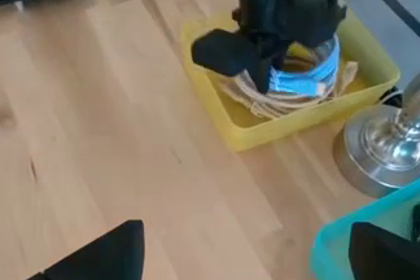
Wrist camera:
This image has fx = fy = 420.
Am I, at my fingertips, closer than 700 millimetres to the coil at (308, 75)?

Yes

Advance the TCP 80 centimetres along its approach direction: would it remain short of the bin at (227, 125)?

No

